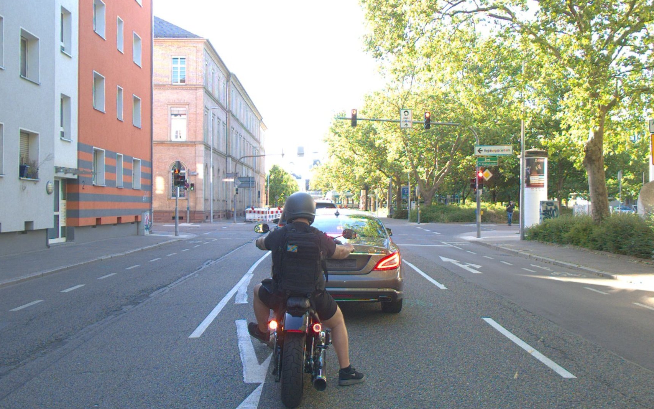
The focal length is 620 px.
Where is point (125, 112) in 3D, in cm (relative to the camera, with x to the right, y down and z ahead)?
(-878, -380, 2699)

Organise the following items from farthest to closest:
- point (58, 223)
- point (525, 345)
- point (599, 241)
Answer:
point (58, 223) > point (599, 241) > point (525, 345)

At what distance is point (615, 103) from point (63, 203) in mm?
19404

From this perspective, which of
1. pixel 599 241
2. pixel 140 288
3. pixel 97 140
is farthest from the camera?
pixel 97 140

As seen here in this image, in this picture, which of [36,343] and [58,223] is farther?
[58,223]

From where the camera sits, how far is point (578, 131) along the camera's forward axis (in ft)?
71.7

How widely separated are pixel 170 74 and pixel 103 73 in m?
24.5

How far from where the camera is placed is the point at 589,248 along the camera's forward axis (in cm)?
2040

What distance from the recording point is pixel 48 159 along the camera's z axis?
758 inches

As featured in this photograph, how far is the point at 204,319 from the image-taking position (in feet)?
27.8

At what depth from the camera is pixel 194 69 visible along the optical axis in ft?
158

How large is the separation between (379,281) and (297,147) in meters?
44.4

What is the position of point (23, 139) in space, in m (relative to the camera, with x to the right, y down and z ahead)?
(-8.93, -1.83, 18.29)

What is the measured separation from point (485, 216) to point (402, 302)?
148 feet

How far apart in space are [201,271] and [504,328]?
8688 millimetres

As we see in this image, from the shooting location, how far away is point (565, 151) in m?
21.6

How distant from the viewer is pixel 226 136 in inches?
2372

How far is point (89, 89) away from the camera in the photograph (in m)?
22.7

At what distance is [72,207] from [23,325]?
14627mm

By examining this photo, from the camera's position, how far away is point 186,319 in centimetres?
835

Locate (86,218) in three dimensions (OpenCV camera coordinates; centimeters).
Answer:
(-871, 50, 2242)

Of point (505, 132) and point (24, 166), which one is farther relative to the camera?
point (505, 132)
